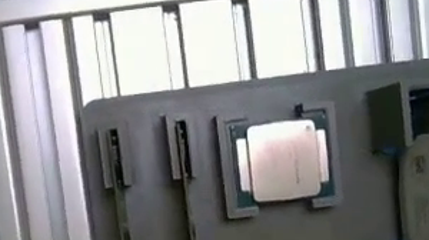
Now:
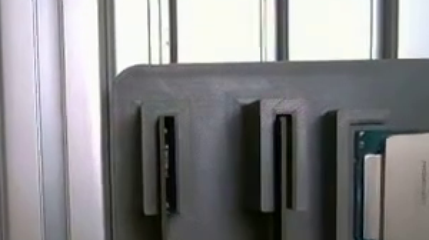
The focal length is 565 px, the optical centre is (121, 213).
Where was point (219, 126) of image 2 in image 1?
[148, 132]
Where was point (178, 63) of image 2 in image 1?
[119, 96]
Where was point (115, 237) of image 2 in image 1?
[92, 207]
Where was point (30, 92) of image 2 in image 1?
[31, 123]
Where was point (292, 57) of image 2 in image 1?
[190, 86]
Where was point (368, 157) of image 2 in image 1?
[238, 141]
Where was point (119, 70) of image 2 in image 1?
[84, 105]
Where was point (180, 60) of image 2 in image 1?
[121, 94]
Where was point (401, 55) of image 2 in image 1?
[258, 76]
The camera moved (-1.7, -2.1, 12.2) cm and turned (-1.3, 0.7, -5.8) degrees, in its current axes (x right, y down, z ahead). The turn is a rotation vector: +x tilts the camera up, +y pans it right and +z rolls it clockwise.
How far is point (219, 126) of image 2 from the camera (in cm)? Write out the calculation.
Match in image 1: (148, 132)
Lens distortion: small
Without the rotation = (148, 132) rotated by (1.3, -0.7, 5.8) degrees = (150, 122)
Parallax in x = 150 − 219 = -69 px
Pixels from centre = 150 − 121 = 29 px
Depth = (focal length × move right − pixels from centre × move ahead) / parallax = (565 × (-1.7) − 29 × 12.2) / (-69) = (-960.5 − 353.8) / (-69) = -1314.3 / (-69) = 19.0 cm
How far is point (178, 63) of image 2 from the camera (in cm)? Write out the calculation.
Match in image 1: (119, 96)
Lens distortion: small
Without the rotation = (119, 96) rotated by (1.3, -0.7, 5.8) degrees = (125, 83)
Parallax in x = 125 − 178 = -53 px
Pixels from centre = 125 − 121 = 4 px
Depth = (focal length × move right − pixels from centre × move ahead) / parallax = (565 × (-1.7) − 4 × 12.2) / (-53) = (-960.5 − 48.8) / (-53) = -1009.3 / (-53) = 19.0 cm
